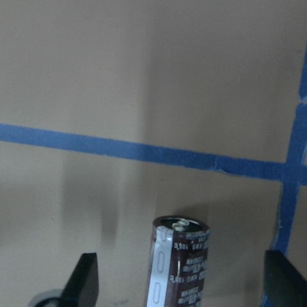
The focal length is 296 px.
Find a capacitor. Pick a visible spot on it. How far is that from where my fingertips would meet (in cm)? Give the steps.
Where the fingertips would meet: pixel (178, 260), depth: about 16.0 cm
Capacitor: pixel (180, 266), depth: about 14.1 cm
Ahead = object depth - fingertip depth = 14.1 - 16.0 = -1.9 cm
Right of the fingertips: about -0.1 cm
Down from the fingertips: about -0.4 cm
Straight-line distance = sqrt(ahead^2 + right^2 + down^2) = sqrt((-1.9)^2 + (-0.1)^2 + (-0.4)^2) = 1.9 cm
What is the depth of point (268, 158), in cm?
16.4
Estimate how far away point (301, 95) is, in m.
0.160
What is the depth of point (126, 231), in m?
0.172
